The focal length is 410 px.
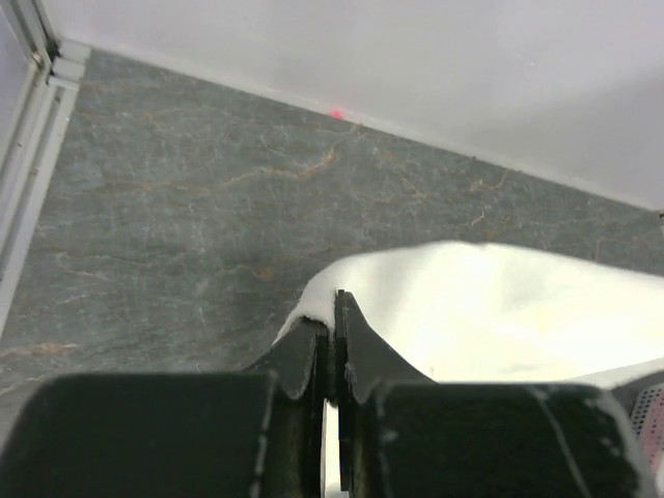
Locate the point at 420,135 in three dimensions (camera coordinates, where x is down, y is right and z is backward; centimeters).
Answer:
(-19.2, 13.8, -67.8)

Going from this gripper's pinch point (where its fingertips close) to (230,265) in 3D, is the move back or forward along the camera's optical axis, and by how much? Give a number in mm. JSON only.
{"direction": "forward", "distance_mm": 366}

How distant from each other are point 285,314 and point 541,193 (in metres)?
0.541

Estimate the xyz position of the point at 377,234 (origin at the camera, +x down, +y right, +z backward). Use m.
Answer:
(-0.023, 0.058, -0.604)

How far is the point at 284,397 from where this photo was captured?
4.3 cm

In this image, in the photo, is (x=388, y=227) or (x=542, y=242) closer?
(x=388, y=227)

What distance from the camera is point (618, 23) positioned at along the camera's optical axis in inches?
18.32

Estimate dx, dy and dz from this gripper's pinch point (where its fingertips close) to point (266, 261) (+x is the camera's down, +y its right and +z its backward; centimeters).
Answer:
(-0.4, -9.2, -38.3)

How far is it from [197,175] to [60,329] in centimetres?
23.6

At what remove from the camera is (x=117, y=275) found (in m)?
0.465

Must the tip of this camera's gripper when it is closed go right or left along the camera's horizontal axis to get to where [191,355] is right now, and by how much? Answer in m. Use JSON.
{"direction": "left", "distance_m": 0.168}

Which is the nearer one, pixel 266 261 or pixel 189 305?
pixel 189 305

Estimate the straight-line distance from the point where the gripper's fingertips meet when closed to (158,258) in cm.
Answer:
39.9

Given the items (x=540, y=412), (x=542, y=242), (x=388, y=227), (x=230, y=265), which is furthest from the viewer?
(x=542, y=242)

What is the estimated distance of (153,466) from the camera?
0.098 feet

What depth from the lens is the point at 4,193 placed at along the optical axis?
45.5 cm

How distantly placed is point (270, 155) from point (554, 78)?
1.329 feet

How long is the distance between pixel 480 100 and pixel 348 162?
8.49 inches

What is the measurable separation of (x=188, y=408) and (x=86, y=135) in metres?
0.569

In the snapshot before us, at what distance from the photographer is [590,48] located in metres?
0.500

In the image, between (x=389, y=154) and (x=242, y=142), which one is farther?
(x=389, y=154)

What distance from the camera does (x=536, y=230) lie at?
0.728 metres

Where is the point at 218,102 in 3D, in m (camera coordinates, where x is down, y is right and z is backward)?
(-0.209, -0.168, -0.569)

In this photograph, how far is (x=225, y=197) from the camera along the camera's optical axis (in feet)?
1.757

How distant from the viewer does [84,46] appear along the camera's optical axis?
52.6cm

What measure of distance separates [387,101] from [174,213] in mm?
348

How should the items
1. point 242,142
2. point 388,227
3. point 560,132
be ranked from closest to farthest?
point 242,142
point 388,227
point 560,132
